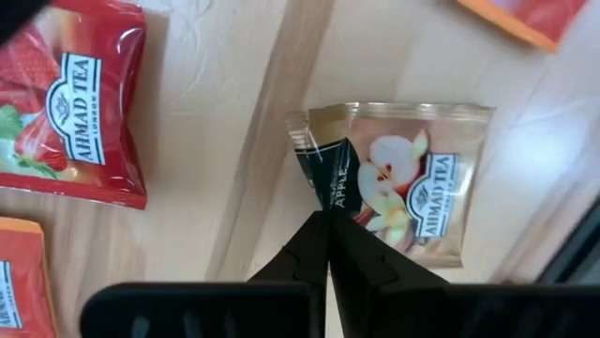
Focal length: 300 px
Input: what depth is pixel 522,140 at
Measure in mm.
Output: I'd estimate 115 mm.
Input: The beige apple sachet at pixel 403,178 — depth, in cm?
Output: It's roughly 11.1 cm from the lens.
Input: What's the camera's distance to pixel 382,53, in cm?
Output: Roughly 9.9 cm from the viewpoint.
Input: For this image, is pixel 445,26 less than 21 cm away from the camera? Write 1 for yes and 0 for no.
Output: 1
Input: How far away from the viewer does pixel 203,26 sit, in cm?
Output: It's 9.2 cm away.
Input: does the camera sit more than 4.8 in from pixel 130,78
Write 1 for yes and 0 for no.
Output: 0
